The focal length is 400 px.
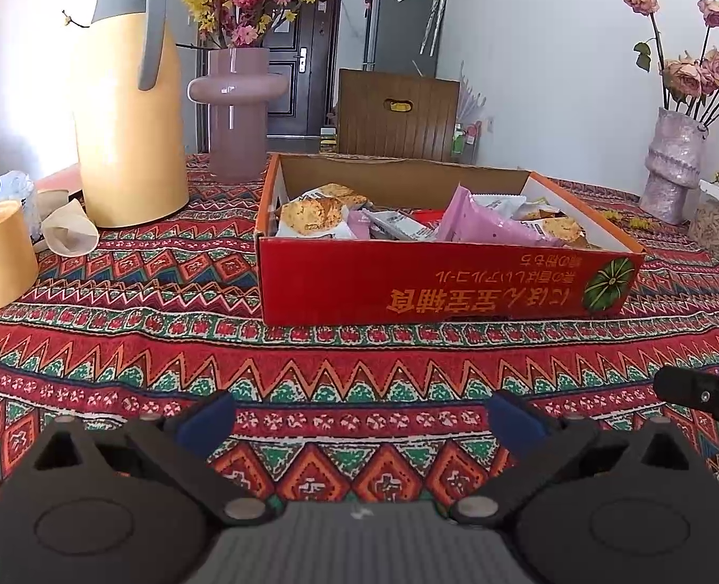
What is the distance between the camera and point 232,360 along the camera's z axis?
242 mm

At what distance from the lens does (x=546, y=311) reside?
0.302 m

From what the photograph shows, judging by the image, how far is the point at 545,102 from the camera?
4.419ft

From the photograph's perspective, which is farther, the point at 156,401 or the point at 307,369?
the point at 307,369

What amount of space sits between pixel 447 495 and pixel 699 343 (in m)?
0.328

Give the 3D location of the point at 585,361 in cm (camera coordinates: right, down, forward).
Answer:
(17.1, 5.2, 26.4)

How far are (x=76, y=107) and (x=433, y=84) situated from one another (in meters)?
1.101

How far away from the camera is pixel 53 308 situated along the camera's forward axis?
0.857ft

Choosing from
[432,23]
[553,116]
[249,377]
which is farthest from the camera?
[432,23]

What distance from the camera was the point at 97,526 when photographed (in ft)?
0.146

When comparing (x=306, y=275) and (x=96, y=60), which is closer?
(x=306, y=275)

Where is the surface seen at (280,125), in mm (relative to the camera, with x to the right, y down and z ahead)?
(-952, -2011, 4427)

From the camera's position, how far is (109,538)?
0.140ft

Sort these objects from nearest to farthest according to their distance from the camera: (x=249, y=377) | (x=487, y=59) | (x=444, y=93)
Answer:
1. (x=249, y=377)
2. (x=444, y=93)
3. (x=487, y=59)

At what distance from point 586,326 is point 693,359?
12.3cm

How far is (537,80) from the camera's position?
1.387m

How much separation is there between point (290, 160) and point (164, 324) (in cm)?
24.2

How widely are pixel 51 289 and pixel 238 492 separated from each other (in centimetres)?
34.4

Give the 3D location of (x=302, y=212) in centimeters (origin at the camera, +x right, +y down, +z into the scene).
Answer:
(-4.0, -5.7, 27.8)

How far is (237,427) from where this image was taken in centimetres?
19.7

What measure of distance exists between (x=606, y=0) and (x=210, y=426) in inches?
59.44

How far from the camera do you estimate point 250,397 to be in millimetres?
216

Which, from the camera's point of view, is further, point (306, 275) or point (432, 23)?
point (432, 23)
